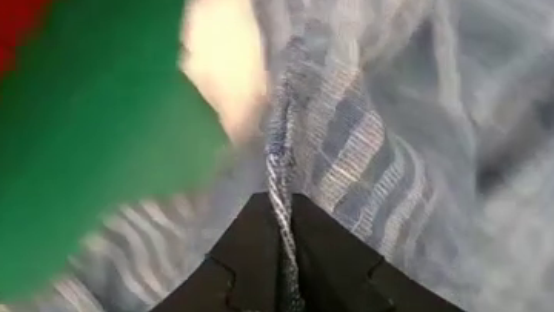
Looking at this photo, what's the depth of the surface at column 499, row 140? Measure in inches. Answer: Its depth is about 12.1 inches.
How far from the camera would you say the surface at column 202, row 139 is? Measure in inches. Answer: About 13.5 inches.
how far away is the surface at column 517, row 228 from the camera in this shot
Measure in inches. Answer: Maybe 11.9 inches.
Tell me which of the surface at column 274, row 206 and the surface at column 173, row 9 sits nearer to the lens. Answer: The surface at column 274, row 206 is closer.
